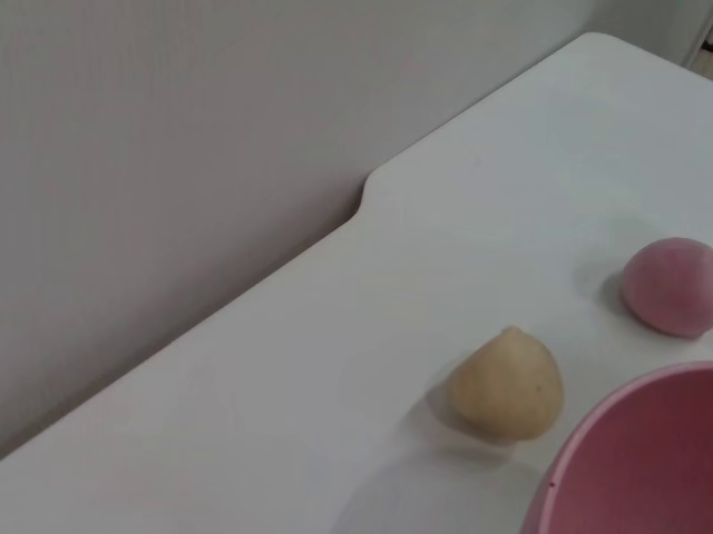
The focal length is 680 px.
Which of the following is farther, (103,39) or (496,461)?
(496,461)

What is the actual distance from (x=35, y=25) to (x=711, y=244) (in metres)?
0.460

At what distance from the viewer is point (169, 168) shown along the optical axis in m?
0.337

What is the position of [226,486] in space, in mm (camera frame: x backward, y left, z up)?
(-327, 59, -104)

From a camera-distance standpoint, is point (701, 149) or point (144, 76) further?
point (701, 149)

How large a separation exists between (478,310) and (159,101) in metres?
0.228

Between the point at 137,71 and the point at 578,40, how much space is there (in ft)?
1.812

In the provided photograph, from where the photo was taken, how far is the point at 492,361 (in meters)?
0.335

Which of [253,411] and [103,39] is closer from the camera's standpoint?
[103,39]

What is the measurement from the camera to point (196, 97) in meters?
0.325

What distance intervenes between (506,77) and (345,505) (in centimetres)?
43.7

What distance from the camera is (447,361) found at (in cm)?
39.5

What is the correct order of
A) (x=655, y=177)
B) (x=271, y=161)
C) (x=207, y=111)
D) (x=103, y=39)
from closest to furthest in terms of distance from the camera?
(x=103, y=39) < (x=207, y=111) < (x=271, y=161) < (x=655, y=177)

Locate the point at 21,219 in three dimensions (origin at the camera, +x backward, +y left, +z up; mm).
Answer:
(-284, 136, 21)

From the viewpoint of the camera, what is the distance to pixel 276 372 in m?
0.376

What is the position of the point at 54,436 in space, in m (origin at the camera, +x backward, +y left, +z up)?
(-0.334, 0.144, -0.082)

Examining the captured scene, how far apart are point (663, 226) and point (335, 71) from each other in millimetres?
276

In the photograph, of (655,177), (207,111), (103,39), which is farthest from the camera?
(655,177)

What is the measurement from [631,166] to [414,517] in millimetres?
366

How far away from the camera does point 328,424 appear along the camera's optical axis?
1.171 feet

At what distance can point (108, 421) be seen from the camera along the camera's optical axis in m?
0.344

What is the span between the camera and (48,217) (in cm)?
29.5

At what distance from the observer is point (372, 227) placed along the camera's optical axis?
46.8 cm
